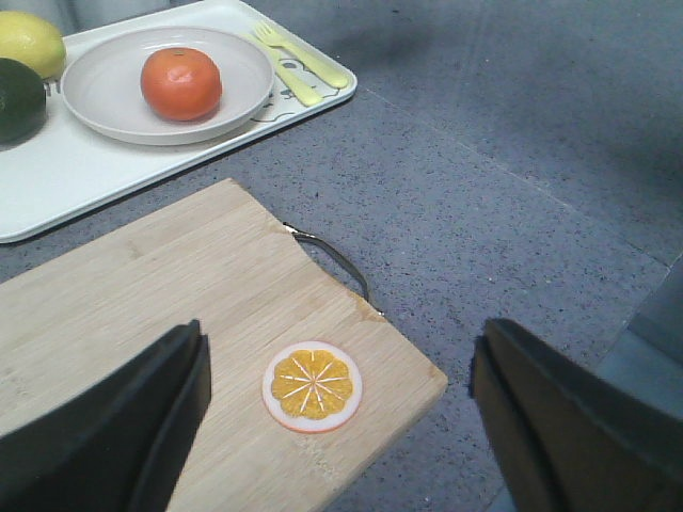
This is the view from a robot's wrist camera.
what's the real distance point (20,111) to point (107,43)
Roughly 14.4 centimetres in a straight line.
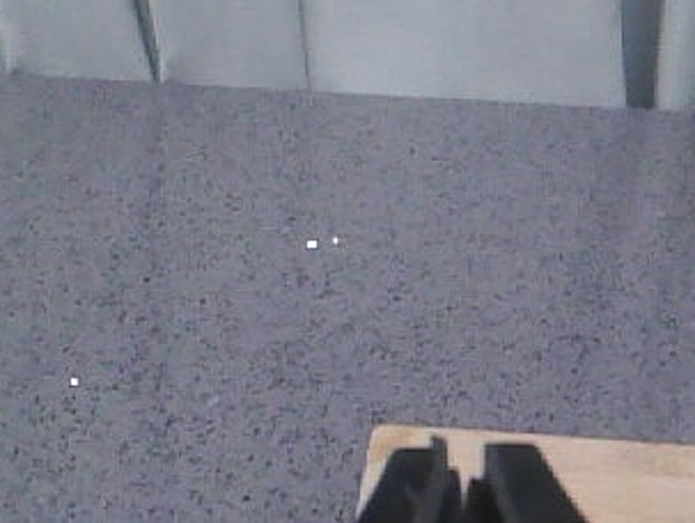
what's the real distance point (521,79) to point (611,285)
Roughly 21.3 centimetres in a straight line.
